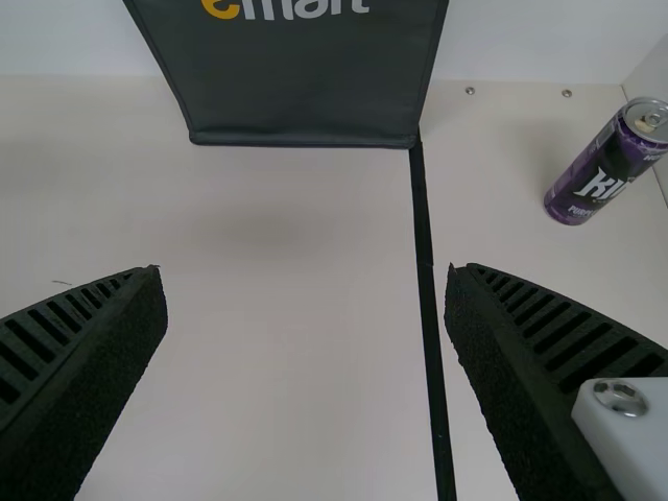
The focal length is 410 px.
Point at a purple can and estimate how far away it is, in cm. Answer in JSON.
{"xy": [605, 166], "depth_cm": 40.1}
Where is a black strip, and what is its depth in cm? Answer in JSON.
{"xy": [426, 249], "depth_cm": 47.8}
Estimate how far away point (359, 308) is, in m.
0.446
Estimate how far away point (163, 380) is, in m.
0.412
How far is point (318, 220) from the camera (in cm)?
49.2
